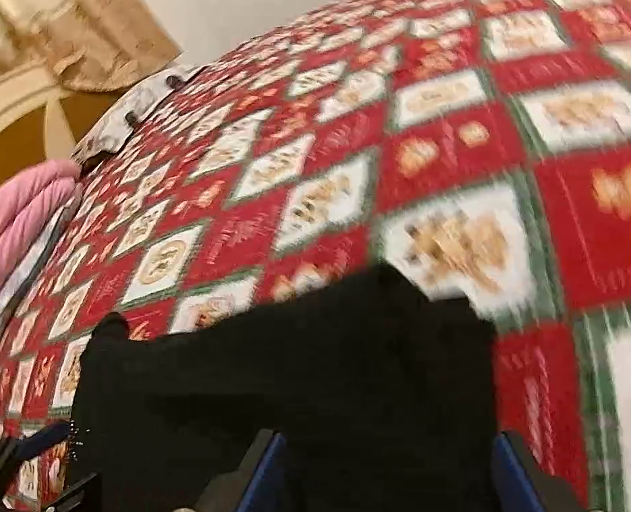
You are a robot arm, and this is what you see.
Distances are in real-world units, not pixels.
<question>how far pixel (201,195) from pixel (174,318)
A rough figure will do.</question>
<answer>178 mm.</answer>
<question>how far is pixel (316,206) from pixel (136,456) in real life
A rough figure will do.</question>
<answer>203 mm.</answer>
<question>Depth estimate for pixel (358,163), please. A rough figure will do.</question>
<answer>308 mm.</answer>
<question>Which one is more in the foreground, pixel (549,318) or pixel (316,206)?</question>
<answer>Pixel (549,318).</answer>
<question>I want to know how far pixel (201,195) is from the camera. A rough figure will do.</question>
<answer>438 mm.</answer>
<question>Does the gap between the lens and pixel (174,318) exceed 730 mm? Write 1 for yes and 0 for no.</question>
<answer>0</answer>
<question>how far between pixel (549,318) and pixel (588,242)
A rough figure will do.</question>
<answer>39 mm.</answer>
